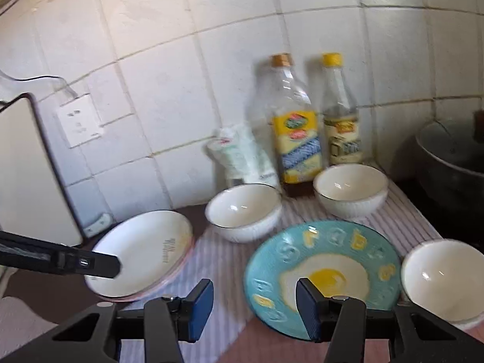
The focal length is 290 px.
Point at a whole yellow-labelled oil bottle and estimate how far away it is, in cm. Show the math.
Location: (298, 148)
Opposite edges: (272, 127), (317, 121)
Span in pixels = sqrt((317 - 272)^2 + (127 - 121)^2) = 45 px
Actual span ≈ 7.8 cm
Distance from the camera = focal length * actual span / span in pixels = 290 * 7.8 / 45 = 50.3 cm
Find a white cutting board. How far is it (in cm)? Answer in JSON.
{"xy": [10, 156], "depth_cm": 47.5}
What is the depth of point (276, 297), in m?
0.366
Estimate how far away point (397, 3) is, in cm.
39.5
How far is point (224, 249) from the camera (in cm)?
47.8
